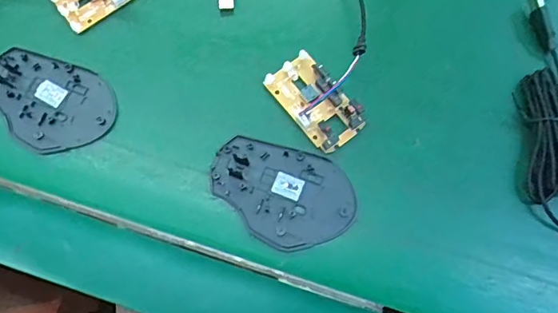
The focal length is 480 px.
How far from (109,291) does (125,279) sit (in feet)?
0.043

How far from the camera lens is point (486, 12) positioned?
430 mm

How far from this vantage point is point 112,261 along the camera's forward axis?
1.133ft

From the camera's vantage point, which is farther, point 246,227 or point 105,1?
point 105,1

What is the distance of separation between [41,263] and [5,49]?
18.3 cm

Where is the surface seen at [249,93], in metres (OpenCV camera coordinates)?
(-0.023, -0.051, 0.381)

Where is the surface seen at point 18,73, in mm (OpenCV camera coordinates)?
(-212, -67, 388)

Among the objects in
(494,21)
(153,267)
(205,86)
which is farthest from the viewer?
(494,21)

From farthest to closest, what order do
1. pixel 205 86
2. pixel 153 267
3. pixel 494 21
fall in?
pixel 494 21
pixel 205 86
pixel 153 267

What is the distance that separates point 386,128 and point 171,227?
27.6 cm

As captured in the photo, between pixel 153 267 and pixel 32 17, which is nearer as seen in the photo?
pixel 153 267

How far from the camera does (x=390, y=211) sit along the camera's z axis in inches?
21.74

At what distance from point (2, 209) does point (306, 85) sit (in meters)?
0.248

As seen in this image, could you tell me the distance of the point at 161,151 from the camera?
37.0cm

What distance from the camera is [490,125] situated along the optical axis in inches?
15.33

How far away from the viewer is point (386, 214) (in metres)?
0.559

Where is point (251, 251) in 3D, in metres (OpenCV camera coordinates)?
(-0.020, 0.069, 0.348)

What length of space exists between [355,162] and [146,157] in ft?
0.939

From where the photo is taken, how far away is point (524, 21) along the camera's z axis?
40.1 centimetres

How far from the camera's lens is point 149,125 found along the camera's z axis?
376mm

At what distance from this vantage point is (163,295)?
343 millimetres

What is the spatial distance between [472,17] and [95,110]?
345mm

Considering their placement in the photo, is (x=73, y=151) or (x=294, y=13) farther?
(x=294, y=13)
